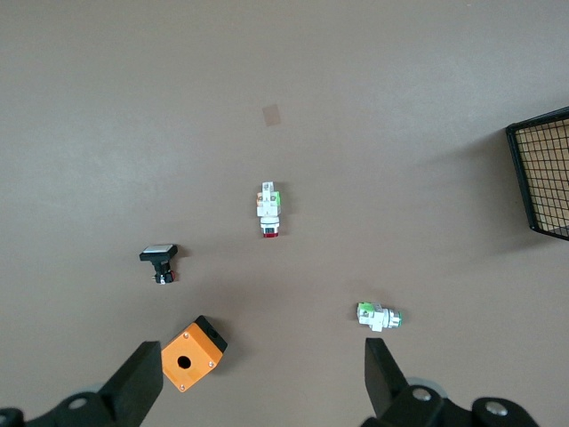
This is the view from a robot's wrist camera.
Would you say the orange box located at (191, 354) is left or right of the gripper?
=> Left.
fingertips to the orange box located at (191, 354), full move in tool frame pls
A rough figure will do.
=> 135 millimetres to the left, 175 millimetres down, 340 millimetres forward.
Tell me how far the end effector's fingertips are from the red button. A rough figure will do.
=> 347 millimetres.
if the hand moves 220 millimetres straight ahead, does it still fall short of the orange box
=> Yes.
